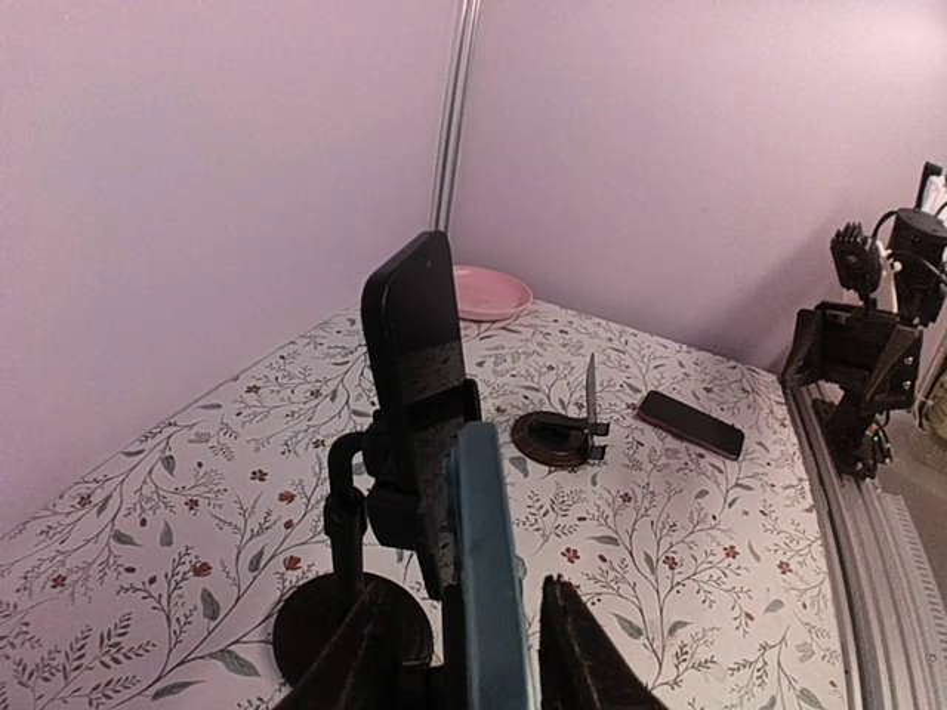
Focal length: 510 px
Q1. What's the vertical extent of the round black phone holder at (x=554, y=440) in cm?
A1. 3.1

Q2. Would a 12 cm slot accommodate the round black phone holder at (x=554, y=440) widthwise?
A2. yes

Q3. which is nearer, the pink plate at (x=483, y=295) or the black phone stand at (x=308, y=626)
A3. black phone stand

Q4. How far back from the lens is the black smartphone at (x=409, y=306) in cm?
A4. 15.7

